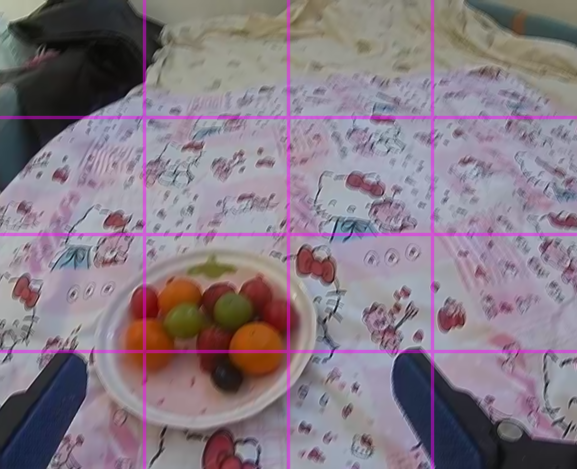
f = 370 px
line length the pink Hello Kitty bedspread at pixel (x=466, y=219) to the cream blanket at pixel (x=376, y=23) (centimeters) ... 112.2
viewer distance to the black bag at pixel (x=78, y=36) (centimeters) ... 95.4
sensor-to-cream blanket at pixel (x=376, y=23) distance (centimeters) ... 120.8
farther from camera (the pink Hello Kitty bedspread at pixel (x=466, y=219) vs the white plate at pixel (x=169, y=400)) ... pink Hello Kitty bedspread
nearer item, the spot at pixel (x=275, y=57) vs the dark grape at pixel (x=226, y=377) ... dark grape at pixel (x=226, y=377)
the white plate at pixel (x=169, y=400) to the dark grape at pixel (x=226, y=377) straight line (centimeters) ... 5.3
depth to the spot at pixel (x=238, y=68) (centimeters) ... 104.4
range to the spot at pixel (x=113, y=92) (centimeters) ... 104.6
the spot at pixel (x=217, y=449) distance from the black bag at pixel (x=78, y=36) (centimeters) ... 124.3
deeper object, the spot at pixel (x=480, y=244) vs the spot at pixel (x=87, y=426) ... spot at pixel (x=480, y=244)
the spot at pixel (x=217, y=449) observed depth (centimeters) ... 24.2
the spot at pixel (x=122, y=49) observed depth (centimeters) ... 102.9
